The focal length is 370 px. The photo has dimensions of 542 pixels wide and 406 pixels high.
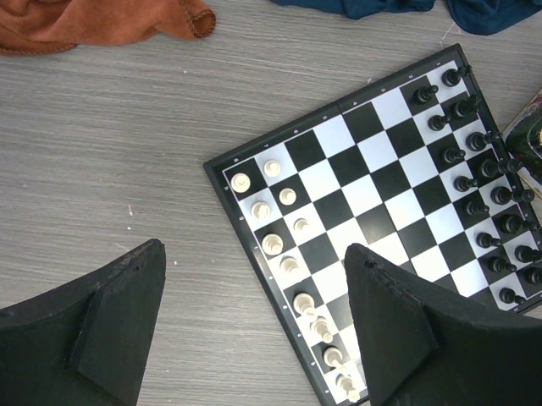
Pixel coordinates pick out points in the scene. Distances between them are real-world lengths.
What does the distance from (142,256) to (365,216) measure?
275 millimetres

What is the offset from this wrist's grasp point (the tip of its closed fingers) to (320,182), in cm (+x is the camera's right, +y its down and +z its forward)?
(5.4, -3.9, 20.6)

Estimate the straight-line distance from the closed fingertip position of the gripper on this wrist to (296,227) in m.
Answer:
0.20

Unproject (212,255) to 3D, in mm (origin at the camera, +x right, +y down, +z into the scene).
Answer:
(-58, 52, 360)

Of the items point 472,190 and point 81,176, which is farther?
point 472,190

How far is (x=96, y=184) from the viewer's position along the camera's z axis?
346 millimetres

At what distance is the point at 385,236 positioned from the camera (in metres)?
0.36

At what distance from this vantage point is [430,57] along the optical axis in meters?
0.37

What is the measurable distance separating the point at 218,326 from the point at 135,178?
0.549ft

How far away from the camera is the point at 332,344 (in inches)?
14.11

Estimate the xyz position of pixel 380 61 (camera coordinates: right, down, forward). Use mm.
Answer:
(112, -145, 378)

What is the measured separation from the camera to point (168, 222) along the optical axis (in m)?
0.35

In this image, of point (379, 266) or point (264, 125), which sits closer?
point (379, 266)

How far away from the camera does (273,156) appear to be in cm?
35.0

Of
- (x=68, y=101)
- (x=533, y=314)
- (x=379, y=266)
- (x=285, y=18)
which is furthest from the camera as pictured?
(x=533, y=314)

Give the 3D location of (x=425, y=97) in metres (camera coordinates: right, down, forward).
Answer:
(0.149, -0.102, 0.358)

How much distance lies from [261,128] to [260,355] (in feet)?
0.75

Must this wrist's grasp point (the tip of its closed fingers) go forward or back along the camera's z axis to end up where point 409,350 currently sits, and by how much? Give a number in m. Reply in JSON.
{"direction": "back", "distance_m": 0.064}

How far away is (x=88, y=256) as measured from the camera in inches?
13.63

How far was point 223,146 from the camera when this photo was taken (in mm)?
360

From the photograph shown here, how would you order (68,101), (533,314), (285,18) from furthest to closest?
1. (533,314)
2. (285,18)
3. (68,101)

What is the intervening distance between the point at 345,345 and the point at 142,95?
0.31m

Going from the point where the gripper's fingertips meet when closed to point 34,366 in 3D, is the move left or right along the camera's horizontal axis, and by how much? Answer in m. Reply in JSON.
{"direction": "left", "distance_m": 0.034}

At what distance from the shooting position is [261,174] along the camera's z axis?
0.35m

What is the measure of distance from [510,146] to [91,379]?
1.375ft

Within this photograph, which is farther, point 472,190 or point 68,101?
point 472,190

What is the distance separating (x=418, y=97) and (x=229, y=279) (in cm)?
25.7
